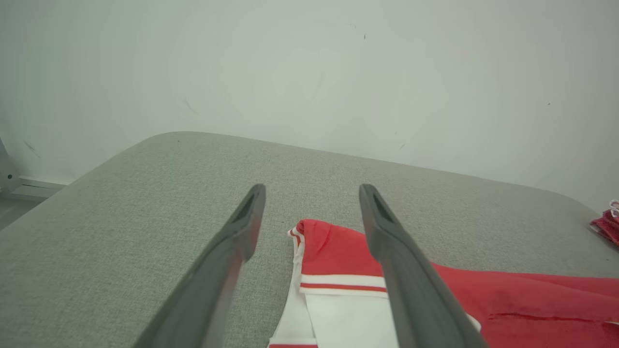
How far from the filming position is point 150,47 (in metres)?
0.518

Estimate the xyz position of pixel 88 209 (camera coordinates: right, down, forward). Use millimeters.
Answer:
(-250, 49, 259)

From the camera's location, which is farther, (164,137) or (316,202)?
(164,137)

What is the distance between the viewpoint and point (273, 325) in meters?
0.186

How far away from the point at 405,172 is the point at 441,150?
0.285 m

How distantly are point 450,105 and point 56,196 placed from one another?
780mm

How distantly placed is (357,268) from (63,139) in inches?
32.31

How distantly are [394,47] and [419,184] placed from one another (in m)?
0.328

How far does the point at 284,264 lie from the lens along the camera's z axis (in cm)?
22.9

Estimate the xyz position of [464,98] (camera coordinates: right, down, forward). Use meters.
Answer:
(0.397, -0.173, 0.595)

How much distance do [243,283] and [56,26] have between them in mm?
711

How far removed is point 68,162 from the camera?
2.078 feet

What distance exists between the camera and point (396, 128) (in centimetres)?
62.6

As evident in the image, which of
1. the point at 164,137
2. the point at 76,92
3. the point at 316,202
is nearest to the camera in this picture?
the point at 316,202

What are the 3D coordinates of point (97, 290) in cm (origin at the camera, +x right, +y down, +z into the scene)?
(-17.3, 10.2, 18.4)

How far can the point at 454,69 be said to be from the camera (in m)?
0.562

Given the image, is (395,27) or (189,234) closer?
(189,234)

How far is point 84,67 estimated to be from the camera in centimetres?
52.8

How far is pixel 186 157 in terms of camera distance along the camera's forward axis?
14.82 inches

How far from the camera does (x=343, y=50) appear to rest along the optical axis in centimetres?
53.5

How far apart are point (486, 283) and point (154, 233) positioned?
320mm

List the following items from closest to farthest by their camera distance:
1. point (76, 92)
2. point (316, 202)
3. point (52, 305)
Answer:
point (52, 305), point (316, 202), point (76, 92)

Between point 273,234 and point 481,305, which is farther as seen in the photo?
point 273,234
